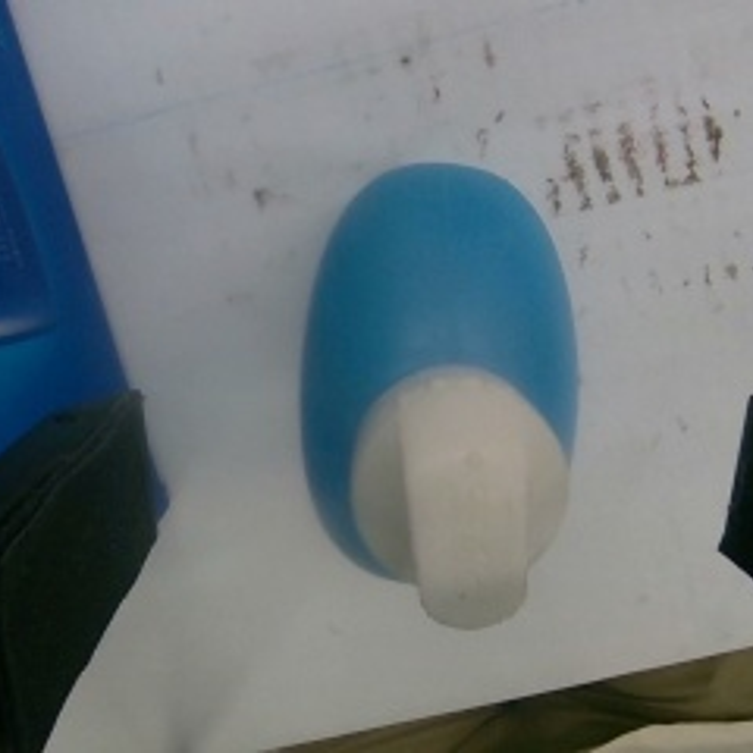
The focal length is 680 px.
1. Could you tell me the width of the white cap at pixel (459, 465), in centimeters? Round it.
about 3 centimeters
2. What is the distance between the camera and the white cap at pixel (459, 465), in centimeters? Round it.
about 9 centimeters
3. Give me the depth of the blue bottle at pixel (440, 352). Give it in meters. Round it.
about 0.11 meters
